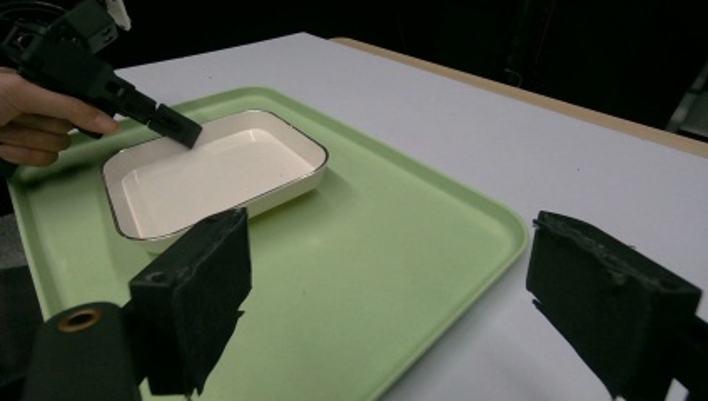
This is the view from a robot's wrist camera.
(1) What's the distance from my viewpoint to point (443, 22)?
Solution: ~159.2 cm
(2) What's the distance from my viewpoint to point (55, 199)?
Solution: ~28.9 cm
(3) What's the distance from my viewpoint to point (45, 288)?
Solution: ~20.9 cm
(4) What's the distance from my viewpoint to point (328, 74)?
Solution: ~53.2 cm
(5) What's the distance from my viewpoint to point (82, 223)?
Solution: ~26.7 cm
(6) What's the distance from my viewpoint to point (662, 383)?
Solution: ~6.3 cm
